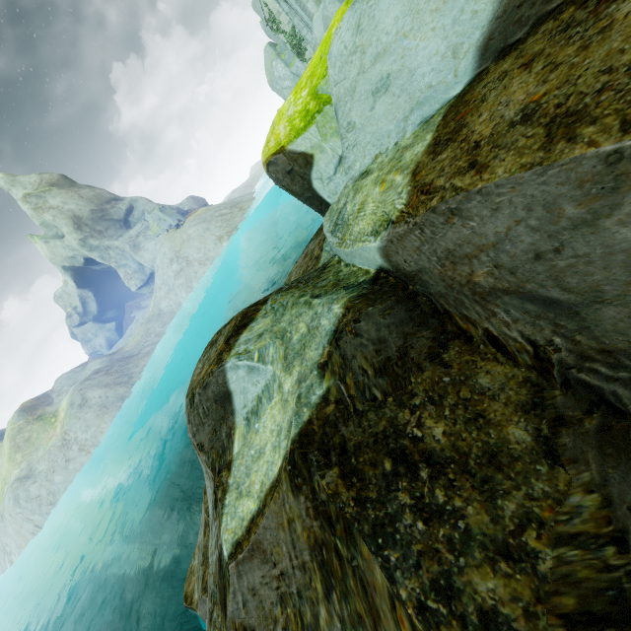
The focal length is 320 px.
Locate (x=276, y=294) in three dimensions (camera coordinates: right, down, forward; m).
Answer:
(-0.38, -0.21, 3.06)

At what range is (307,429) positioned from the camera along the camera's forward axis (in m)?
1.85

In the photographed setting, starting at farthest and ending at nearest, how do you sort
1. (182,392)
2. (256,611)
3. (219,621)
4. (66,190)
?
(66,190), (182,392), (219,621), (256,611)

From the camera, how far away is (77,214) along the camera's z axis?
51.1m

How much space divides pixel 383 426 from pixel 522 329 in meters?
0.79

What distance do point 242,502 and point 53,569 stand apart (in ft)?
121

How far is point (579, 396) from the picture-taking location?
123 centimetres

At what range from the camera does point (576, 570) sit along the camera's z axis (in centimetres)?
98

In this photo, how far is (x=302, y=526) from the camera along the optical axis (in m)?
1.66

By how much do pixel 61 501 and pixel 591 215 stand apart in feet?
125

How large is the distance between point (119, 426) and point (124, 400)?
116 inches

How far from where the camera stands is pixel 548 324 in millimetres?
1314

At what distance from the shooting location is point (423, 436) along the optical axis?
1.48m

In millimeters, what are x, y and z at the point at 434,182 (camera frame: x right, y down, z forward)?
(627, -700, 1666)

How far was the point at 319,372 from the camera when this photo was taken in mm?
1991

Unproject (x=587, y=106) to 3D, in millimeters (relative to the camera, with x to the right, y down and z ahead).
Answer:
(928, -713, 1078)

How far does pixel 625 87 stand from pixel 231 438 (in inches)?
113

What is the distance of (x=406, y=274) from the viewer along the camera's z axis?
1.94 meters

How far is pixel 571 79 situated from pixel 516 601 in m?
1.84

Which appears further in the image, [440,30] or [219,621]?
[219,621]

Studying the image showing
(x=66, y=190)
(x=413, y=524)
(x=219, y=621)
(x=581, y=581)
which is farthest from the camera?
(x=66, y=190)

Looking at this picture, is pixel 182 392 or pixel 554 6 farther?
pixel 182 392
